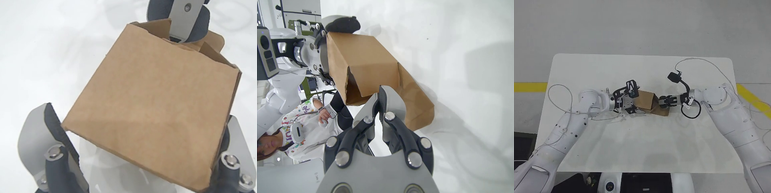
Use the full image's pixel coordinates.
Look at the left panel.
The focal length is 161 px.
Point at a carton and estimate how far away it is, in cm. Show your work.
Position in the image: (155, 103)
Endpoints: (101, 62), (226, 124)
Span in the image = √((226 − 101)² + (124 − 62)²) = 140 px
Physical span ≈ 8.7 cm
Distance from the camera = focal length × physical span ÷ span in the image = 161 × 8.7 ÷ 140 = 10.0 cm
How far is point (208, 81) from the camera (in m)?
0.101
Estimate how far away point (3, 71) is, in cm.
18.3
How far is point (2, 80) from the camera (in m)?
0.179
